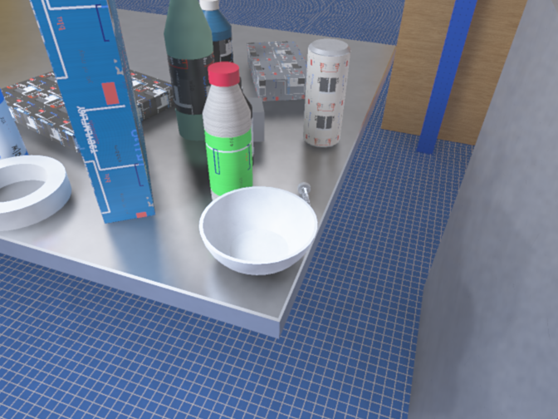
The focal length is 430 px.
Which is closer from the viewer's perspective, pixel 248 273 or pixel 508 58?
pixel 248 273

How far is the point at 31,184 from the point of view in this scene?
528 mm

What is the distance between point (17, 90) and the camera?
0.671 m

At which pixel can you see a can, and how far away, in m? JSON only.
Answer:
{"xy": [325, 91], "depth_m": 0.549}

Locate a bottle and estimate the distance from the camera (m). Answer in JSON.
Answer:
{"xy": [227, 131], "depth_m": 0.436}

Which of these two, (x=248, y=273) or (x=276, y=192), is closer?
(x=248, y=273)

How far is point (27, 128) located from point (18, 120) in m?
0.020

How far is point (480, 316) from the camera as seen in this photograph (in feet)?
1.968

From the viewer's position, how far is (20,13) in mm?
1071

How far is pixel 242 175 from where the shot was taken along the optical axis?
0.476m

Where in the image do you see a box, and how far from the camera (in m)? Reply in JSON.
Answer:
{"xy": [277, 70], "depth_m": 0.724}

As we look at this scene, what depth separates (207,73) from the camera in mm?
564

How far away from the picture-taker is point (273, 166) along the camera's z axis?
567 millimetres

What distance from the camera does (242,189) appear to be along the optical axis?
1.492ft

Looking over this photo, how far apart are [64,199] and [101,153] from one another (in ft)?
0.373

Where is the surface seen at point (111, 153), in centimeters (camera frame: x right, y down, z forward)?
(-16.5, -5.5, 42.5)

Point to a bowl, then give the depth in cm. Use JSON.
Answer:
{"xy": [258, 229], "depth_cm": 46.3}

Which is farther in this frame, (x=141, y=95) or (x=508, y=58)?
(x=508, y=58)

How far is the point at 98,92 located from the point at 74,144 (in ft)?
0.728

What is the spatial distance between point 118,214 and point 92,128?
104 millimetres

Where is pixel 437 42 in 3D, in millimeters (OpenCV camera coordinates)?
(674, -708, 1838)
